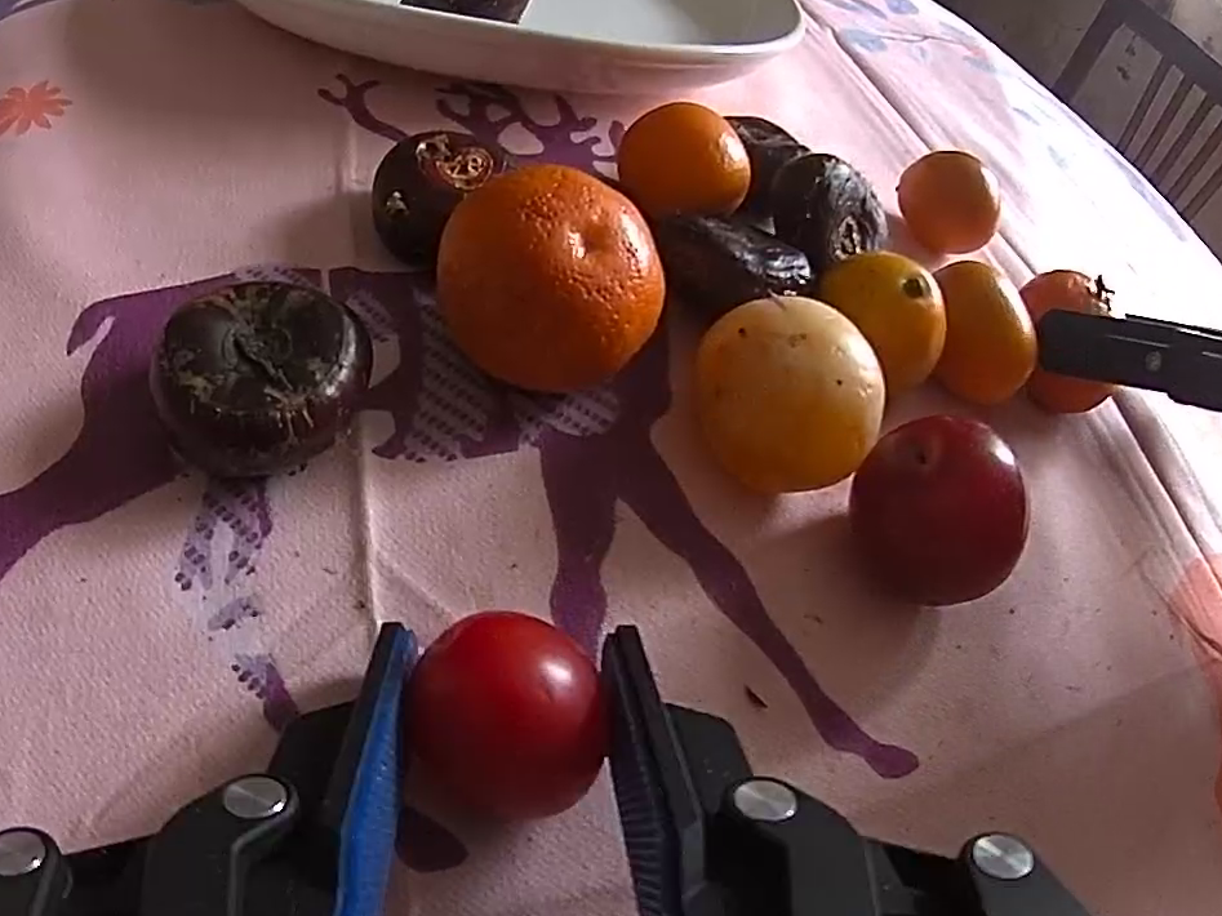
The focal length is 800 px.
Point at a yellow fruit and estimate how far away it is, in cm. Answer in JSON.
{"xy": [789, 395], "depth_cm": 14.5}
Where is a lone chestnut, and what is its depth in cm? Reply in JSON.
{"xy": [261, 374], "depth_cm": 13.3}
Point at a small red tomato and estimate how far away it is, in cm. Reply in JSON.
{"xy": [505, 714], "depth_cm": 10.0}
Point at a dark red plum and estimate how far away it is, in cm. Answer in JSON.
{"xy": [938, 507], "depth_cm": 13.4}
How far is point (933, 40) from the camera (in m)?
0.396
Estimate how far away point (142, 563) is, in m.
0.129
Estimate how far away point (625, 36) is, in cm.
28.7
